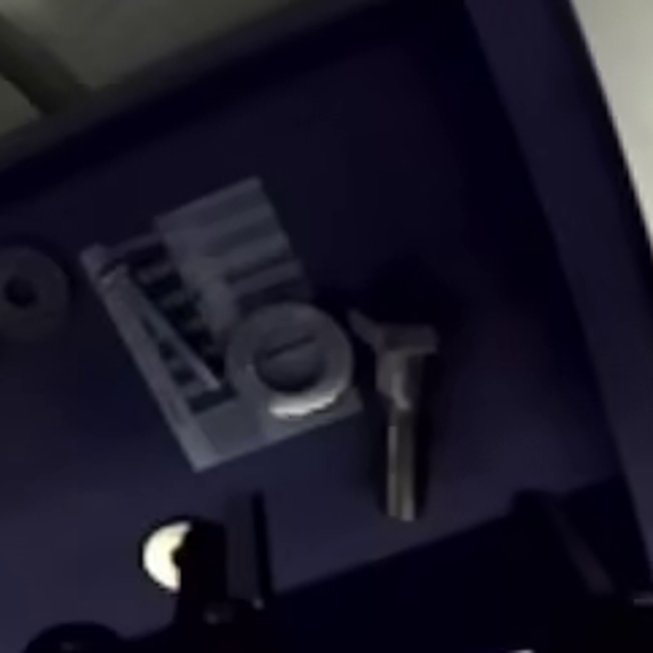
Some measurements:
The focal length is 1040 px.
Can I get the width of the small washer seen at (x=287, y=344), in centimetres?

2.3

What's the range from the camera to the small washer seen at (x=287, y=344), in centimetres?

19.0

